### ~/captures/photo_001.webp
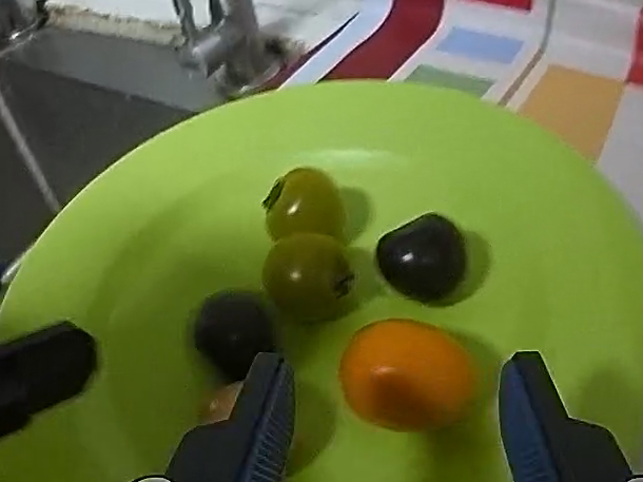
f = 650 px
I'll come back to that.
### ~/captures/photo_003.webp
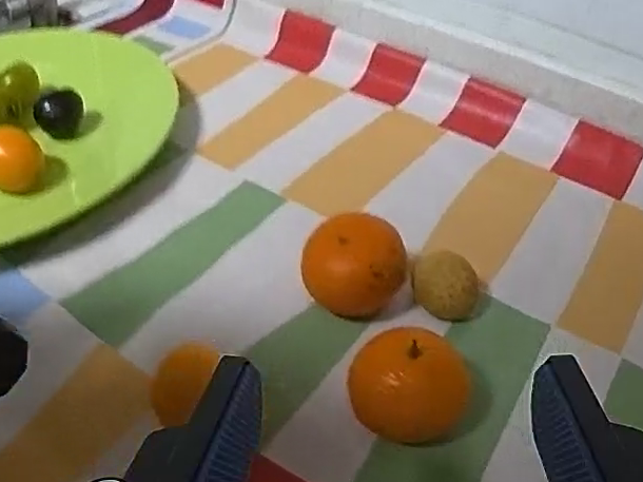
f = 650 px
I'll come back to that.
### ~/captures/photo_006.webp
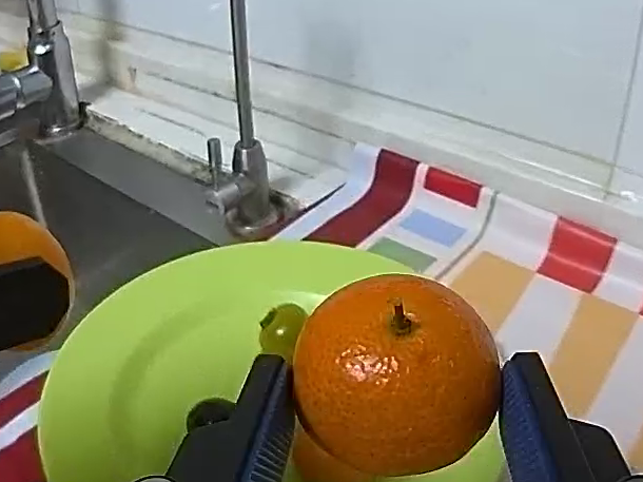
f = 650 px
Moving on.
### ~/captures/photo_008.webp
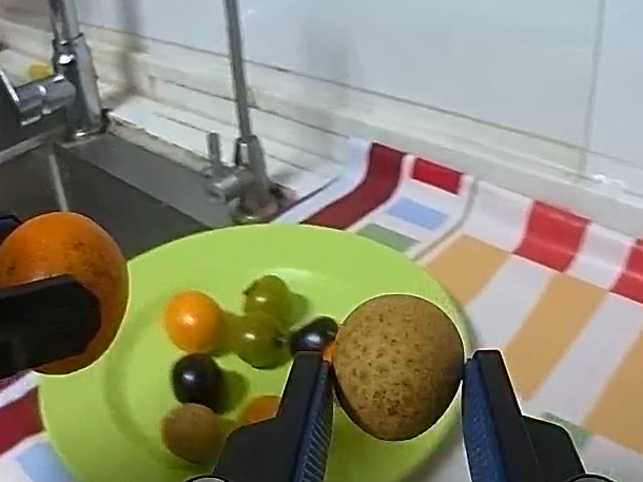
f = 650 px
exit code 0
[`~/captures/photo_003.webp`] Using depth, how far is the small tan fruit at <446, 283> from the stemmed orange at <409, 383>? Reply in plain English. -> Estimated: 0.060 metres.
